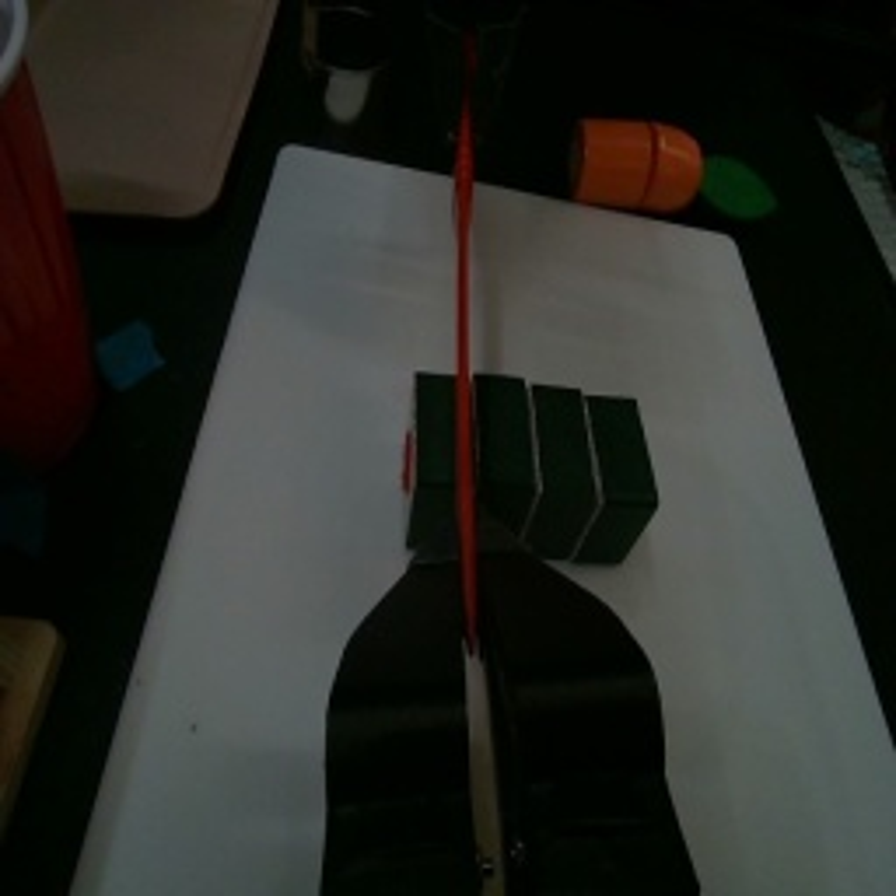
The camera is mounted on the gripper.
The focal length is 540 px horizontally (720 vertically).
How long is the orange toy at (645, 159), measured along its longest visible side?
(a) 7.9 cm (b) 4.0 cm (c) 15.4 cm (d) 30.0 cm
a

i need the depth for the orange toy at (645, 159)
(a) 57.6 cm (b) 31.0 cm (c) 9.0 cm (d) 16.7 cm
b

